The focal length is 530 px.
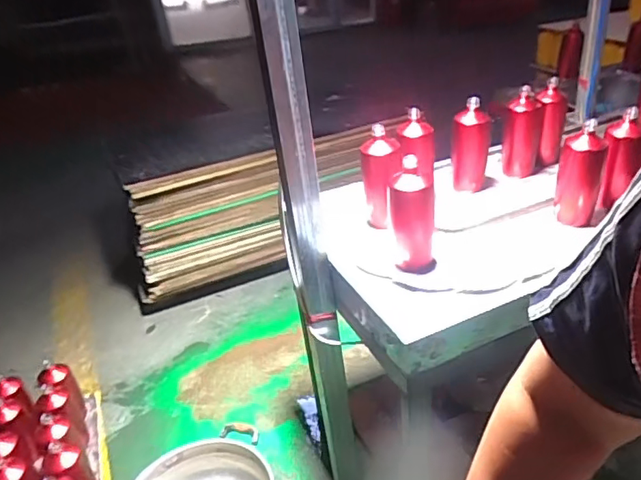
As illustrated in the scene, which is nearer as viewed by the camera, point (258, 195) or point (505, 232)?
point (505, 232)

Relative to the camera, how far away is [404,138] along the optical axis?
105.8cm

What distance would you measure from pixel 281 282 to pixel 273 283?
3.9 cm

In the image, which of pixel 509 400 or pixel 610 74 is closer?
pixel 509 400

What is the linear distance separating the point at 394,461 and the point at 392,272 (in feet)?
2.02

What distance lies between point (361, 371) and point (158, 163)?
1.00 m

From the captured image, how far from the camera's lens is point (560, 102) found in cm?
121.7

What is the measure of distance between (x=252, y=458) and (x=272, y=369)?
0.50 m

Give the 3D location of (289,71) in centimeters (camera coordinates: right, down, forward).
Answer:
(-4.6, -25.0, 79.6)

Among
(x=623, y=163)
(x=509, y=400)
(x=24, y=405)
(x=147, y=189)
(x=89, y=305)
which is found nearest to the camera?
(x=509, y=400)

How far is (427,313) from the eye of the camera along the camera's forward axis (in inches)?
36.14

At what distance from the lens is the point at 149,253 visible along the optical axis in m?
1.88

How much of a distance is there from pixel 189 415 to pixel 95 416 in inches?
9.65

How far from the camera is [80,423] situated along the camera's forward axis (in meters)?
1.40

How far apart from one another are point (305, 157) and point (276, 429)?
909 mm

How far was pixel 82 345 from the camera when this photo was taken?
188.6cm

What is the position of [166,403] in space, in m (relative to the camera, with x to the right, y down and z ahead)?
(-0.452, 0.484, 1.610)

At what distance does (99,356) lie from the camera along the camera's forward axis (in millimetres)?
1874

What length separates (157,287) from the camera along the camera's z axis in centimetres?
195.7

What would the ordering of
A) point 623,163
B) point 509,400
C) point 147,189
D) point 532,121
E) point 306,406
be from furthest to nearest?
1. point 147,189
2. point 306,406
3. point 532,121
4. point 623,163
5. point 509,400

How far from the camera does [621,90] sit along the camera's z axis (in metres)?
1.88

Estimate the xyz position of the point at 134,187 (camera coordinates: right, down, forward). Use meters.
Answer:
(-0.592, -0.167, 1.751)

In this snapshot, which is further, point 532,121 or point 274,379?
point 274,379
